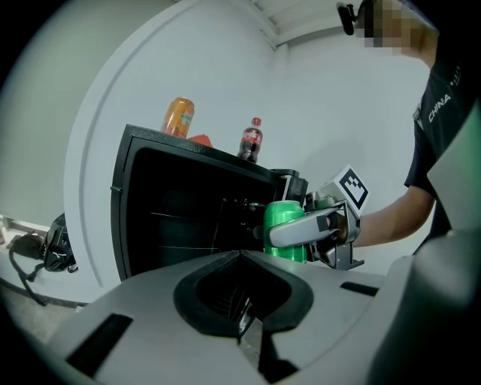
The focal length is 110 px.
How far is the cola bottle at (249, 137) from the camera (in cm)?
31.4
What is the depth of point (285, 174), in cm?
28.0
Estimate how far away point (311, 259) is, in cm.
18.0
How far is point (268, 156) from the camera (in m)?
0.772
